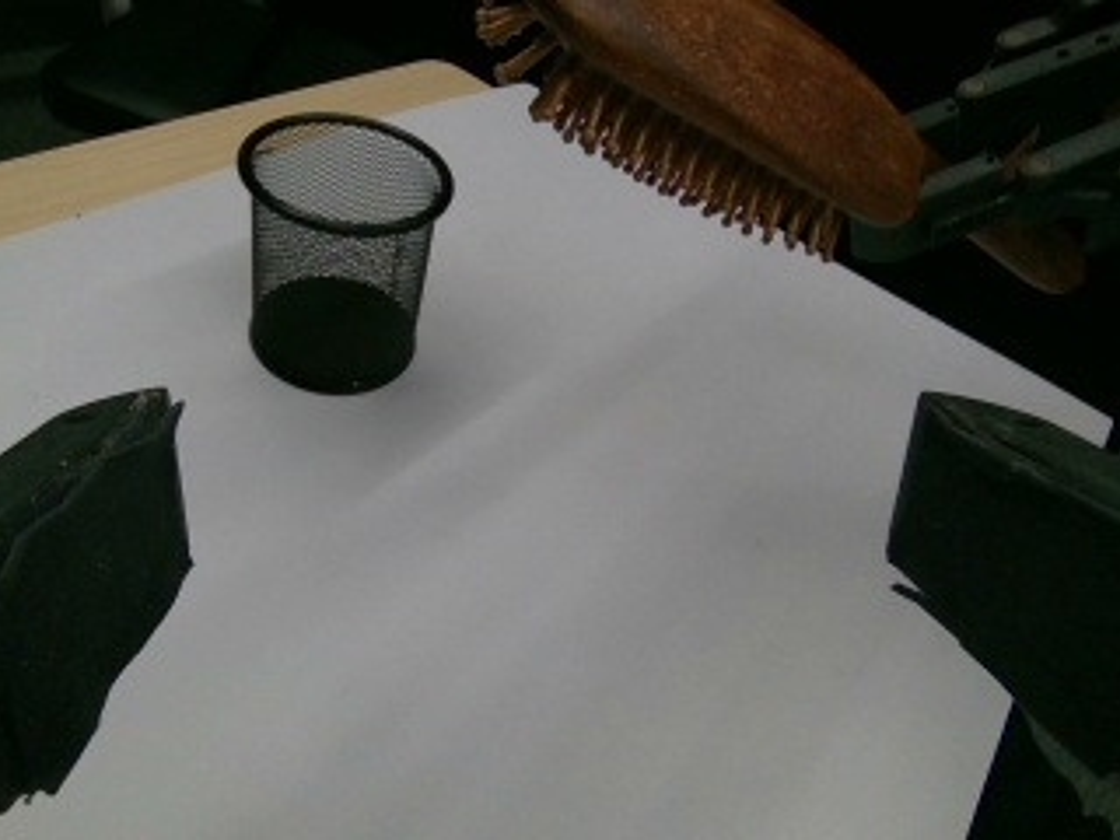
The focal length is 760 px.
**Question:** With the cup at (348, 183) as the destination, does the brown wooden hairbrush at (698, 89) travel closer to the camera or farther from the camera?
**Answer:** farther

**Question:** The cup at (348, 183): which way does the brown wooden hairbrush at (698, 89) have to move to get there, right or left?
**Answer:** left

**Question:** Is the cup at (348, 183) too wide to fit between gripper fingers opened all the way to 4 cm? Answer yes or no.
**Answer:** yes

